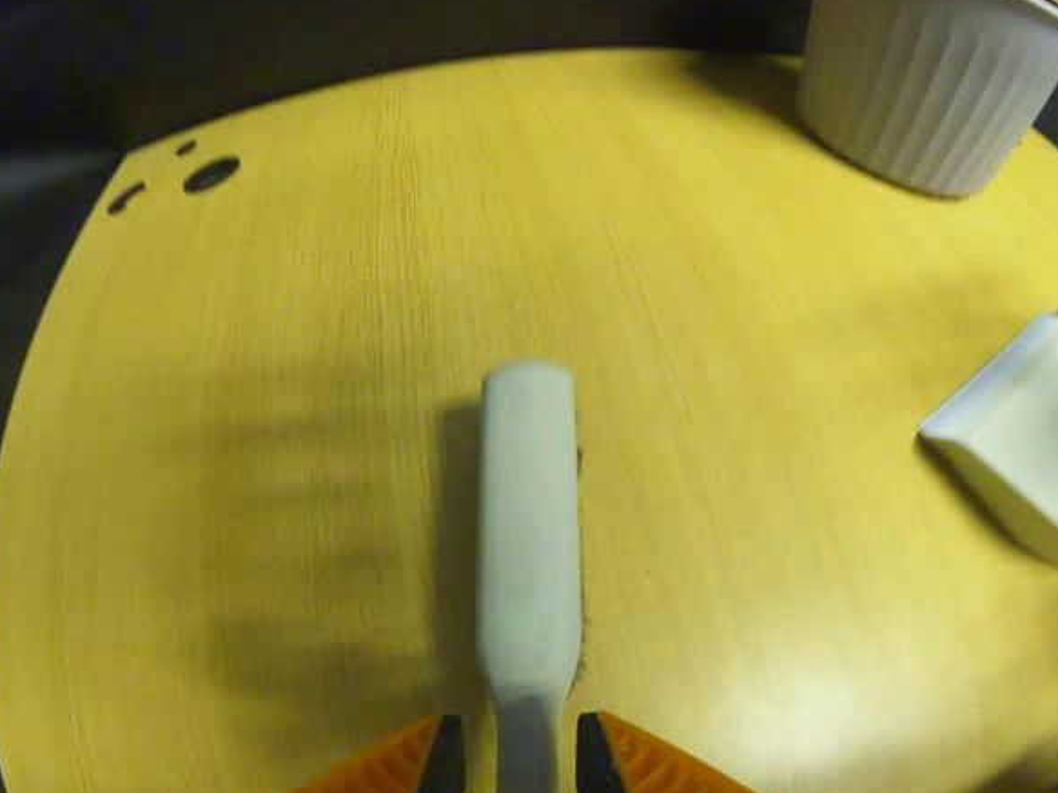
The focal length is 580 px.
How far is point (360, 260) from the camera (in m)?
0.31
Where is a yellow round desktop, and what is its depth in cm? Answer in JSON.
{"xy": [759, 254], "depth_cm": 29.0}
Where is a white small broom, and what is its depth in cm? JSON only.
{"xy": [529, 527], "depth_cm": 17.6}
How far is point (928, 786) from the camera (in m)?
0.17
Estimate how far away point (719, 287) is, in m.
0.28
